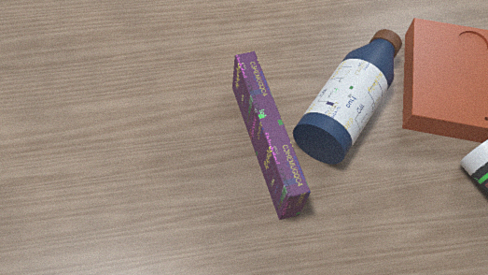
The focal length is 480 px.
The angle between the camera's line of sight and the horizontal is 60°.
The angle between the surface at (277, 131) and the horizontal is 0°.
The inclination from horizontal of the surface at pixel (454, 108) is 0°.
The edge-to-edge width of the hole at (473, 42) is 0.03 m.
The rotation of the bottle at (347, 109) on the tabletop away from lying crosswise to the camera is 57°.
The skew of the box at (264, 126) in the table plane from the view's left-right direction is 73°.
